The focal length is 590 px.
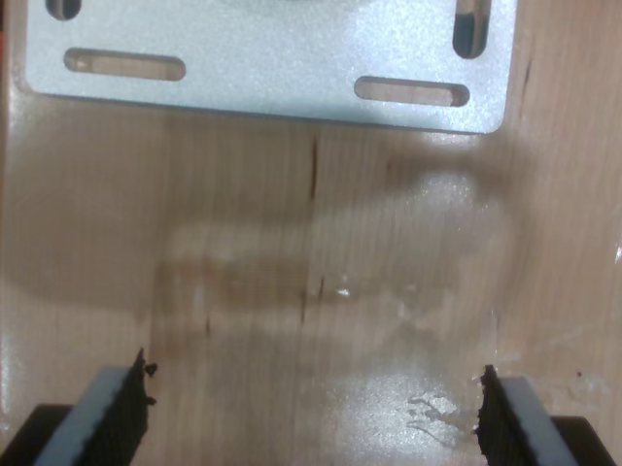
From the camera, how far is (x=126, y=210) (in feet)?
0.55

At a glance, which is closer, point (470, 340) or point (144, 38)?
point (144, 38)

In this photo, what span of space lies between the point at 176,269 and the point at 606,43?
0.14m

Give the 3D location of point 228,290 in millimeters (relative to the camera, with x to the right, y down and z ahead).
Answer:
(-26, 18, 172)

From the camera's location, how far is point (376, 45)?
15.9 cm

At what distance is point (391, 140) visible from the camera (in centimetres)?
16.7

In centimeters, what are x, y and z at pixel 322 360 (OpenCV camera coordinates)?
(0.1, 3.9, 17.7)

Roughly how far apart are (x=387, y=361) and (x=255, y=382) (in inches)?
1.57

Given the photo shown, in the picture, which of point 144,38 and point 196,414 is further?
point 196,414

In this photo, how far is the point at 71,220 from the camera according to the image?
166 mm

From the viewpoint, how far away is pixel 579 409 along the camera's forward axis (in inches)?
7.20

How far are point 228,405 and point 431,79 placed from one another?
111mm

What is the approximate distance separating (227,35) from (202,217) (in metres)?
0.05

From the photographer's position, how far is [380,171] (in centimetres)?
16.9

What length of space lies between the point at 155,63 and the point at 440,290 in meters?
0.10

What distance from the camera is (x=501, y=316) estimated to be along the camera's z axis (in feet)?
0.58

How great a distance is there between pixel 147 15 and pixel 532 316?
137 mm

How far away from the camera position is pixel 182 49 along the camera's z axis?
0.16 metres

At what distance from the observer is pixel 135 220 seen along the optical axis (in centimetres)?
16.7

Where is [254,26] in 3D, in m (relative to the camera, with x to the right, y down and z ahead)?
(-0.017, -0.054, 0.157)
